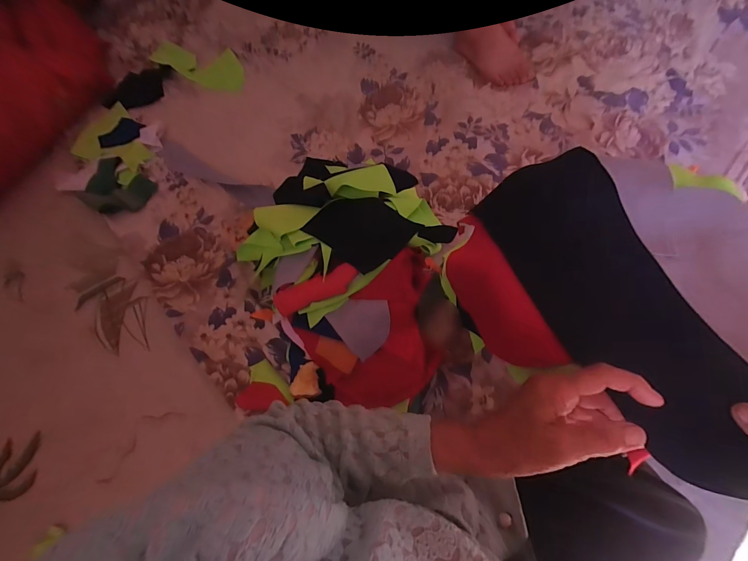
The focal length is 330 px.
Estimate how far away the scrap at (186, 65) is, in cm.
83.8
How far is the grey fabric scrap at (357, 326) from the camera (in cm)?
53.5
